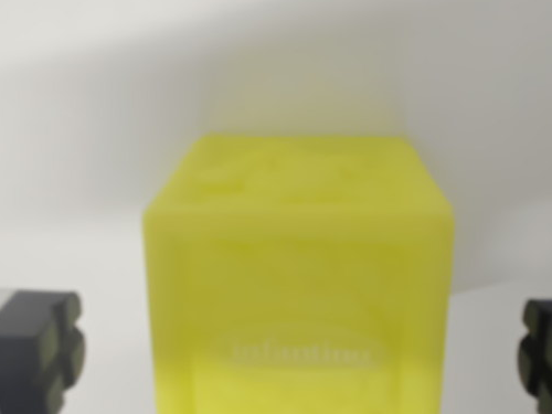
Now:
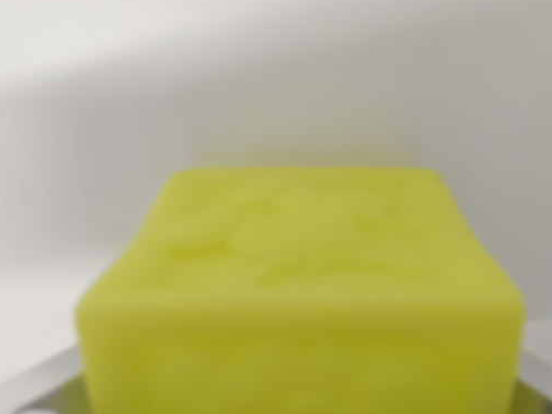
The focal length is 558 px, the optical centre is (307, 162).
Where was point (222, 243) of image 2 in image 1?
[236, 194]
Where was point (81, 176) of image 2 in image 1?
[111, 150]
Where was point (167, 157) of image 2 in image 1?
[185, 134]
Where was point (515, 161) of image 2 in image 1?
[480, 140]
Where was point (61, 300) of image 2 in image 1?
[92, 258]
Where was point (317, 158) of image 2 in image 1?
[312, 136]
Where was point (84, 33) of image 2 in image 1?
[117, 28]
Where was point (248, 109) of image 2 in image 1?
[255, 94]
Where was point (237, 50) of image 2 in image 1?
[246, 43]
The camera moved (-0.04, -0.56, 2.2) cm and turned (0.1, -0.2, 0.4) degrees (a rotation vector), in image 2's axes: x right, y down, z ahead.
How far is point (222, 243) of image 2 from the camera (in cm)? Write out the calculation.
Match in image 1: (236, 194)
Lens distortion: small
With the camera's turn undone = (236, 194) rotated by (-0.1, 0.2, -0.4) degrees = (238, 195)
Shift in y = 195 - 243 = -48 px
Pixels from centre = 195 - 162 = 33 px
Depth = (focal length * move down - pixels from centre * move ahead) / shift = (558 * (-0.56) - 33 * 2.2) / (-48) = (-312.48 - 72.6) / (-48) = -385.08 / (-48) = 8.0 cm
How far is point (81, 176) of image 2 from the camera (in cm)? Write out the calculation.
Match in image 1: (111, 150)
Lens distortion: small
With the camera's turn undone = (111, 150) rotated by (-0.1, 0.2, -0.4) degrees = (113, 152)
Shift in x = 113 - 81 = 32 px
Pixels from centre = 113 - 307 = -194 px
Depth = (focal length * move right - pixels from centre * move ahead) / shift = (558 * (-0.04) - (-194) * 2.2) / 32 = (-22.32 - (-426.8)) / 32 = 404.48 / 32 = 12.6 cm
